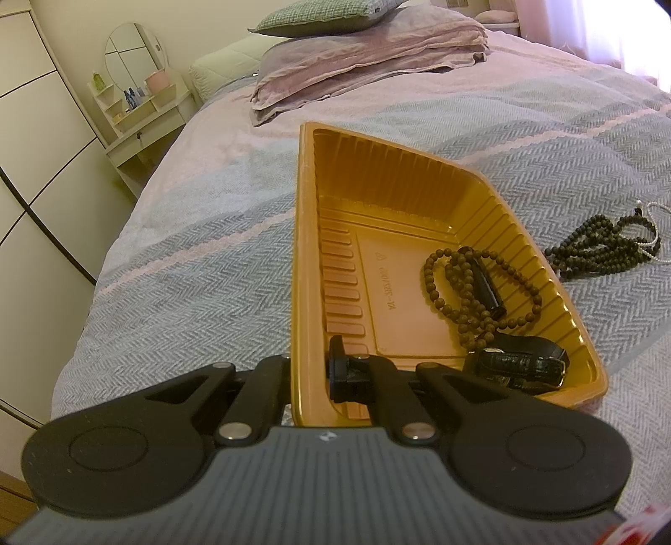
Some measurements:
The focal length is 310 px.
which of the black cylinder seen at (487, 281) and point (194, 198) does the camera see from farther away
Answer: point (194, 198)
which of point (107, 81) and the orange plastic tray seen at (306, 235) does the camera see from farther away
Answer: point (107, 81)
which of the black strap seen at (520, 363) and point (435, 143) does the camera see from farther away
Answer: point (435, 143)
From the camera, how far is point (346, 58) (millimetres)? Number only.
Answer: 702
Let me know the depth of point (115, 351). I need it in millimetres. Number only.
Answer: 346
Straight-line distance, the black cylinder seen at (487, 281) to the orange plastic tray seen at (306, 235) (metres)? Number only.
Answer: 0.167
